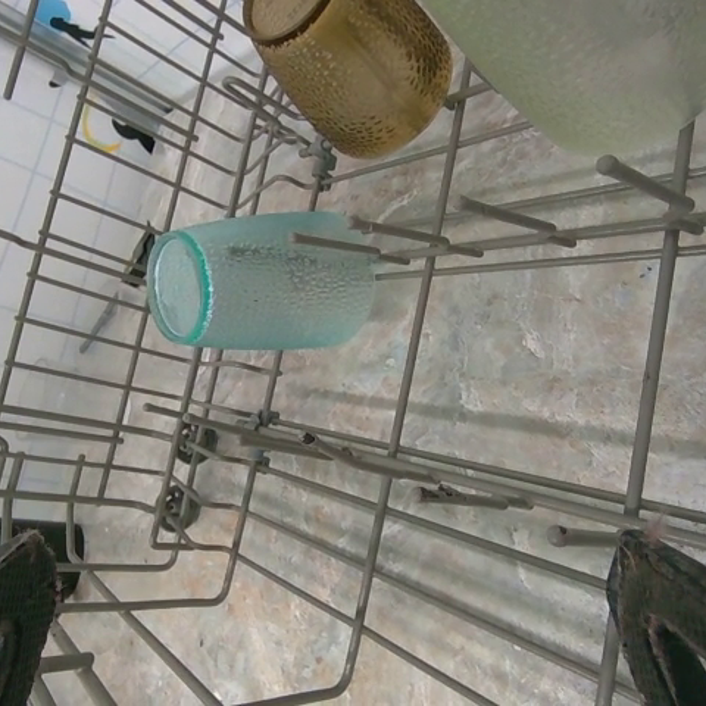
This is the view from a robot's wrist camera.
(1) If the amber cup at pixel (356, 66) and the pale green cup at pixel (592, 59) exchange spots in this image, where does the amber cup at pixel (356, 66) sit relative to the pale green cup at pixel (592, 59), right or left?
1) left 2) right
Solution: 2)
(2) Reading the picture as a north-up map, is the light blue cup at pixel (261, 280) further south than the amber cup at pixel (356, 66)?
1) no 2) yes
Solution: 2)
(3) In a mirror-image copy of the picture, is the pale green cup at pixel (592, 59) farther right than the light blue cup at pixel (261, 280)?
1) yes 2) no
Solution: 2)
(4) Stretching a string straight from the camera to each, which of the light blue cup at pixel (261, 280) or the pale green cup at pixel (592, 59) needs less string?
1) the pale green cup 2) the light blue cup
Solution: 1)
